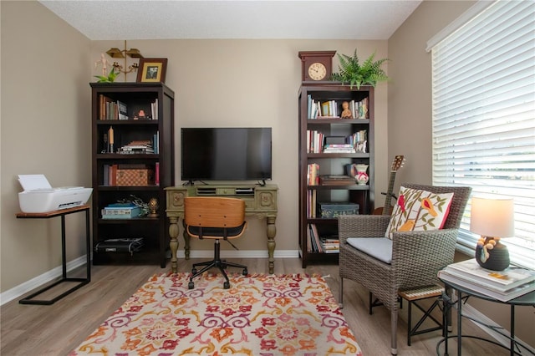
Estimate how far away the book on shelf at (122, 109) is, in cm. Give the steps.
Opposite edges: (120, 101), (121, 119)
Real size ≈ 21.0 cm
Apparent size = sqrt((121 - 120)^2 + (119 - 101)^2) = 18 px
Focal length ≈ 260 px
Depth = focal length * real size / apparent size = 260 * 21.0 / 18 = 303.3 cm
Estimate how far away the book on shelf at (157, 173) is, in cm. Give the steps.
Opposite edges: (157, 162), (156, 185)
Real size ≈ 26.2 cm
Apparent size = sqrt((157 - 156)^2 + (185 - 162)^2) = 23 px
Depth = focal length * real size / apparent size = 260 * 26.2 / 23 = 296.2 cm
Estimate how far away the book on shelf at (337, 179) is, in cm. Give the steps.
Opposite edges: (319, 180), (355, 180)
Real size ≈ 38.1 cm
Apparent size = 355 - 319 = 36 px
Depth = focal length * real size / apparent size = 260 * 38.1 / 36 = 275.2 cm
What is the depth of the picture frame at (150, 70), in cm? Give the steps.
Opposite edges: (137, 70), (166, 70)
Real size ≈ 32.9 cm
Apparent size = 166 - 137 = 29 px
Depth = focal length * real size / apparent size = 260 * 32.9 / 29 = 295.0 cm
